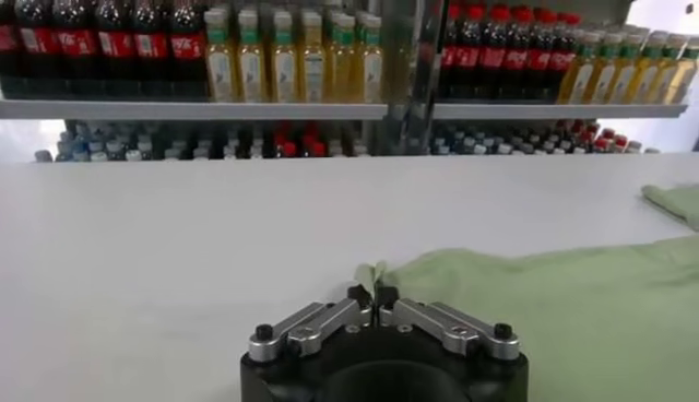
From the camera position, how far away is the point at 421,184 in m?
0.36

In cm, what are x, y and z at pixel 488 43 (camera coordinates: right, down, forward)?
(36.1, -42.4, 93.0)

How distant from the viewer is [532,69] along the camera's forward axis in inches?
38.58

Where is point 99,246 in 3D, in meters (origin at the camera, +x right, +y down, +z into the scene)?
(-0.173, 0.028, 0.248)

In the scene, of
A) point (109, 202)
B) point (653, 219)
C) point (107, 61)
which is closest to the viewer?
point (109, 202)

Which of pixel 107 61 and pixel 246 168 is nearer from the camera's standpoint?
pixel 246 168

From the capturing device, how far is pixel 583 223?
0.32 meters

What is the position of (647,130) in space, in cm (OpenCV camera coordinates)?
(137.9, -35.2, 165.4)

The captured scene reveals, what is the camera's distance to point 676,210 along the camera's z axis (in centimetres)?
34.3

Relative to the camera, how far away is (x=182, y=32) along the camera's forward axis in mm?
775

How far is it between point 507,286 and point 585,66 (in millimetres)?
1043

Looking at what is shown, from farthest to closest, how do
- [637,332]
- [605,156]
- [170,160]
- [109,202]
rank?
[170,160], [605,156], [109,202], [637,332]

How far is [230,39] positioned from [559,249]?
2.653ft

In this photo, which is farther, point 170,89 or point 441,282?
point 170,89

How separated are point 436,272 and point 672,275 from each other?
0.17m

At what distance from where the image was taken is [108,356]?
17.6 cm

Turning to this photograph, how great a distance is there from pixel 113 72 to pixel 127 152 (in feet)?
0.66

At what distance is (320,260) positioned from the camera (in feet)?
0.82

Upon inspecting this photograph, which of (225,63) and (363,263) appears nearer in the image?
(363,263)

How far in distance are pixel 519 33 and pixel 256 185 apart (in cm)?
90.7

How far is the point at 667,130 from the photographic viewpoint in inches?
63.33

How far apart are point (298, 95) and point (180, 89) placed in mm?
273

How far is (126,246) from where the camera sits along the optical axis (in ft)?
0.82
